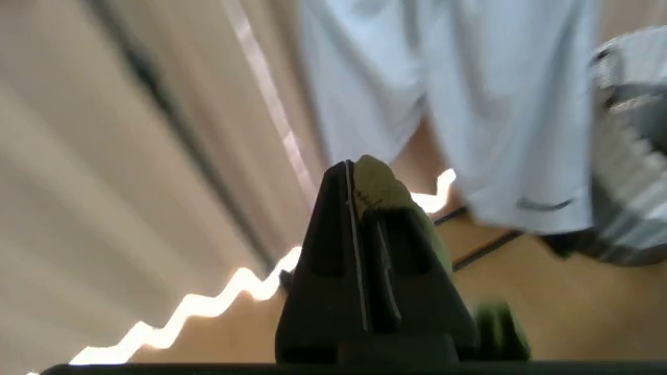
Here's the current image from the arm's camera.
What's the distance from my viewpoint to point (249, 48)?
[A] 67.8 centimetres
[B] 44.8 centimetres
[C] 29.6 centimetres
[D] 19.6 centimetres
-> A
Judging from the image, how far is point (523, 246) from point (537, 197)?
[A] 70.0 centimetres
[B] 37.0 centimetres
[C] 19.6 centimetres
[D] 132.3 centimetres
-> B
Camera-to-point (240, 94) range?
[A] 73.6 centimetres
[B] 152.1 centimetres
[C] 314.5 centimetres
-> A
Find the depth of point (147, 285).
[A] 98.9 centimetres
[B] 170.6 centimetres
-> A
